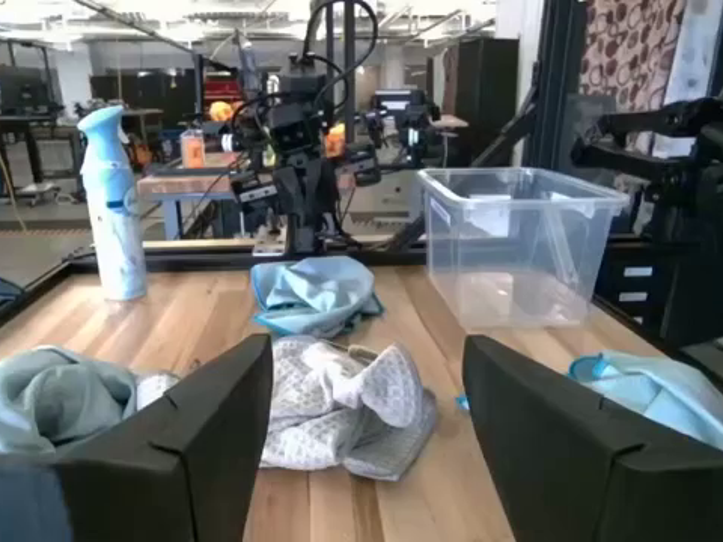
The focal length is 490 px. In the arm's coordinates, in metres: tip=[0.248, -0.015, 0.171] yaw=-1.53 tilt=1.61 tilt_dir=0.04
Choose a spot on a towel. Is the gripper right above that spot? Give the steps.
Towel: pixel (655, 386)
Going straight down, the gripper lands: below the image
Error right in the image ≈ 0.211 m
Error up in the image ≈ 0.201 m
Image right, in the arm's axes = (cos(yaw), sin(yaw)) = (cos(-1.53), sin(-1.53)) = (0.041, -0.999)
Image up, in the arm's axes = (-sin(yaw), cos(yaw)) = (0.999, 0.041)
Move = error right · image right + error up · image up = 0.211 · (0.041, -0.999) + 0.201 · (0.999, 0.041) = (0.209, -0.203) m
Target = tip + move = (0.248, -0.015) + (0.209, -0.203) = (0.457, -0.218) m
Distance to move = √(0.209² + (-0.203)²) = 0.291 m
Lined up (within 0.02 m)? 0.291 ≥ 0.02, so no
